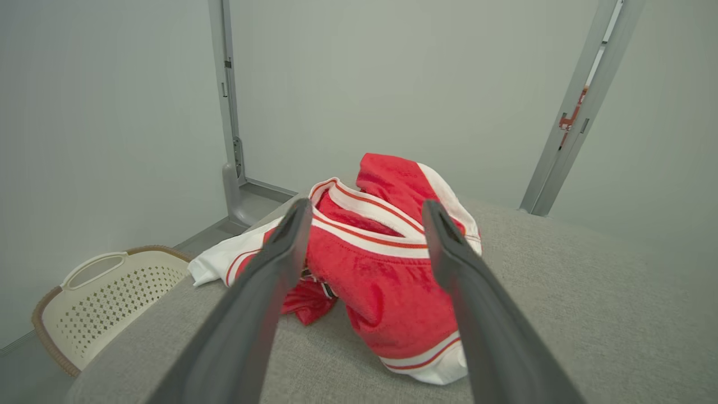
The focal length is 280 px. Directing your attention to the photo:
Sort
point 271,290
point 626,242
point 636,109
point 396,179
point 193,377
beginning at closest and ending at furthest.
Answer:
1. point 193,377
2. point 271,290
3. point 396,179
4. point 626,242
5. point 636,109

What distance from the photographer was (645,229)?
0.641m

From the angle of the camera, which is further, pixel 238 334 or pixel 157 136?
pixel 157 136

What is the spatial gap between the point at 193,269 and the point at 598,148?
826 mm

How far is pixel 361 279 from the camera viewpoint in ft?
0.651

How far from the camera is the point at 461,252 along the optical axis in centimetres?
7.8

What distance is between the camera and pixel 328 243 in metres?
0.207

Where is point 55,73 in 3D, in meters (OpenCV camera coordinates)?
(-0.470, -0.184, 0.399)

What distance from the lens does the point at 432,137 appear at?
0.761 m

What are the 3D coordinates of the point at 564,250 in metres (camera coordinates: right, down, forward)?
(0.271, 0.077, 0.357)

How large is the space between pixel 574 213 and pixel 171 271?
0.994m

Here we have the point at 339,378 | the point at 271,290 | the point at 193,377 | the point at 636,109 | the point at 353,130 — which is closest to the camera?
the point at 193,377

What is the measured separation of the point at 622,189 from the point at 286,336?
0.805m

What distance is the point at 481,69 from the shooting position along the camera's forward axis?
2.149ft

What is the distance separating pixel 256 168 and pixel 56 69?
0.671 meters

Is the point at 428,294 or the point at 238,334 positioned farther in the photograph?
the point at 428,294

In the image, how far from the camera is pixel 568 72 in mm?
592

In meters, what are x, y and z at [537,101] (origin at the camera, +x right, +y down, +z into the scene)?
(0.417, -0.213, 0.636)

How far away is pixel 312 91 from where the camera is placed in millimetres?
847

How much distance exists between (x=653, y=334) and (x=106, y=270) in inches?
33.40

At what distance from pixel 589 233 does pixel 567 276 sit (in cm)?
16.4

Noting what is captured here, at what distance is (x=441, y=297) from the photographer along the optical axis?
0.204m

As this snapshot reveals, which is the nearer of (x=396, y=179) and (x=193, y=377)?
(x=193, y=377)
